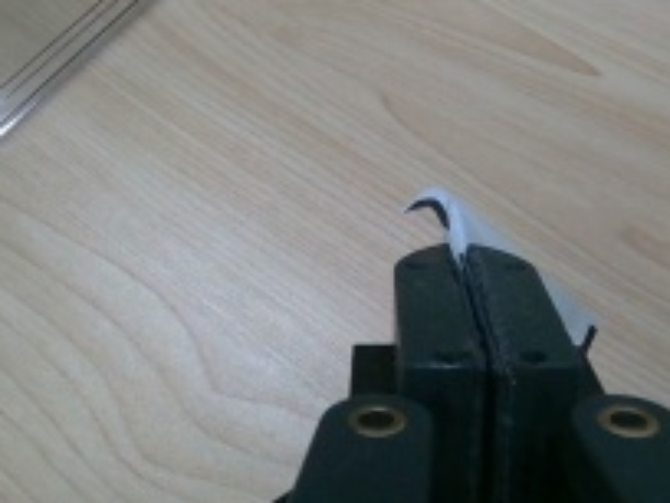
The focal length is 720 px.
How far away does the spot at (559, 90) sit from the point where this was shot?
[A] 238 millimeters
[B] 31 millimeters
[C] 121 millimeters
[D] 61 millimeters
A
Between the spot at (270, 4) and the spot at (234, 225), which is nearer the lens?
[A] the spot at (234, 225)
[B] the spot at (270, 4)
A
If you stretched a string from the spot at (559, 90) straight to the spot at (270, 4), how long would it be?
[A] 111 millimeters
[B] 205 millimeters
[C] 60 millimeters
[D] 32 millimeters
A
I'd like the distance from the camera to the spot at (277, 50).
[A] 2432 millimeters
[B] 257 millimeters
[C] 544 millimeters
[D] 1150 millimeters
B
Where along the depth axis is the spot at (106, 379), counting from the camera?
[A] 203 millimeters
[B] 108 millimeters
A
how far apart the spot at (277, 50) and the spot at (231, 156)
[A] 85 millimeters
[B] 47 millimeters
B
